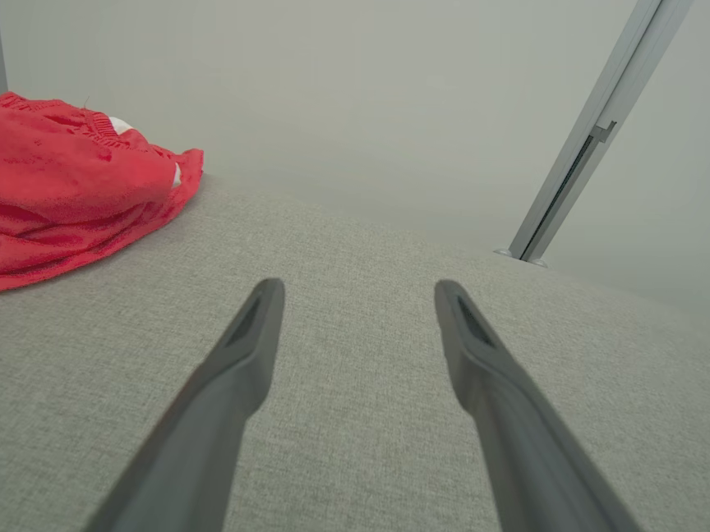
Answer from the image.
At what distance from the camera does the spot at pixel [625, 413] appear? I need it in centimeters.
25.8
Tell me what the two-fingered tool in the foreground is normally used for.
It is normally used for grasping and holding objects.
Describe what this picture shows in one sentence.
A crumpled piece of red fabric with some white on it lies on a grey surface in front of a pale wall with a metal post, with two dark gripper fingers in the foreground.
Depth to the red garment at [12, 185], please. I need it in centimeters.
23.6
Quick one: how much further out is the spot at pixel [15, 113] than the spot at pixel [97, 430]? I need it in centimeters.
7.6
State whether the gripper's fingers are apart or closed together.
The gripper's fingers are apart.
